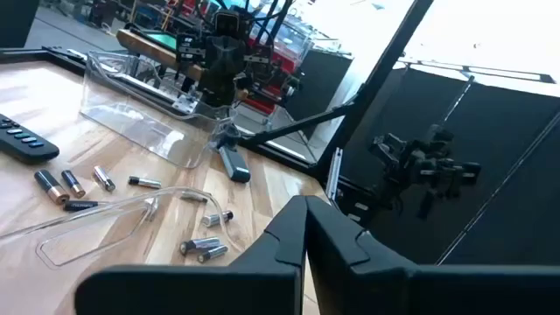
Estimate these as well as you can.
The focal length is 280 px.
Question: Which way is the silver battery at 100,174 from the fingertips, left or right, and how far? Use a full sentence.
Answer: With respect to the gripper tips, the lateral displacement of the silver battery at 100,174 is 255 millimetres to the left.

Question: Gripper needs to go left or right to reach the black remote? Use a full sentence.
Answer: To center on the black remote, the arm must translate left.

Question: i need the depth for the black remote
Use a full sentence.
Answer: The black remote appears at a camera distance of 328 millimetres.

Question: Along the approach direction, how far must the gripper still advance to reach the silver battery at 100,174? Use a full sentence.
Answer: Along the tool axis, the silver battery at 100,174 sits beyond the tool tip by 251 millimetres.

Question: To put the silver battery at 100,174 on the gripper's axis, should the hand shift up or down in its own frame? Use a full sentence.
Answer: In the end effector's frame, pointing straight at the silver battery at 100,174 requires the gripper to move down.

